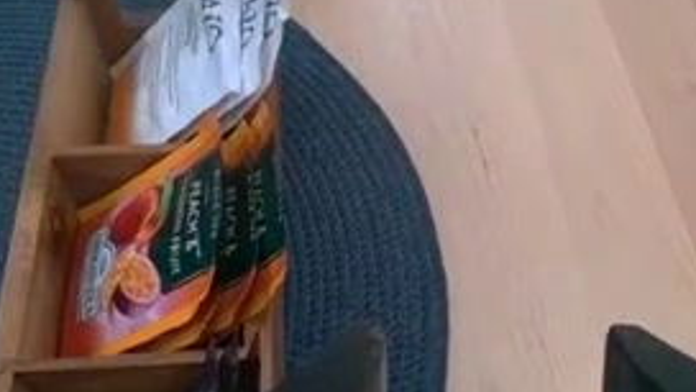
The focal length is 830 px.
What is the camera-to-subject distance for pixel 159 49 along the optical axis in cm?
32.4

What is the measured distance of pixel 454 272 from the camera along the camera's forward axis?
30.9 cm

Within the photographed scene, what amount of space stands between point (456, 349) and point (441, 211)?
60mm

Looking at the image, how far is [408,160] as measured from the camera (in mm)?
337

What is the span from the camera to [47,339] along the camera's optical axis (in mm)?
258

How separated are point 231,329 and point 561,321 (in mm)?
126

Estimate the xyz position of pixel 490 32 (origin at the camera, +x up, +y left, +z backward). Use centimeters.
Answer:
(7.6, -6.6, -38.4)

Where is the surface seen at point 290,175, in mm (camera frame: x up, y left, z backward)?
(8, 22, -334)

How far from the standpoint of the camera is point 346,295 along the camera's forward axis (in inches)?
11.89

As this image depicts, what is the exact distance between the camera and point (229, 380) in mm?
217

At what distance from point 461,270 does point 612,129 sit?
0.321 ft

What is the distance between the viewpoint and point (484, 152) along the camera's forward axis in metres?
0.342

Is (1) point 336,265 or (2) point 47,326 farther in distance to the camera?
(1) point 336,265

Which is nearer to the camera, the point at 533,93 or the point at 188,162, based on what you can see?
the point at 188,162

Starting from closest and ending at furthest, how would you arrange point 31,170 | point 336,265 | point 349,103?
point 31,170, point 336,265, point 349,103

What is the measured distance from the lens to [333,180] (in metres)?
0.332

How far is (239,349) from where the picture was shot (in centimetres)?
23.0

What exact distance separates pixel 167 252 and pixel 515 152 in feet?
0.516

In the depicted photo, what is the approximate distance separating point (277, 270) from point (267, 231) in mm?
13

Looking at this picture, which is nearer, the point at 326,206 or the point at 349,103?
the point at 326,206

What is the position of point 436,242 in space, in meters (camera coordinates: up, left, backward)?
(-0.018, -0.034, -0.315)

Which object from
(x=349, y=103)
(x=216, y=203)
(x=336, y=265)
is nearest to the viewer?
(x=216, y=203)

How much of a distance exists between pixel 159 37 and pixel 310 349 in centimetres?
13.3
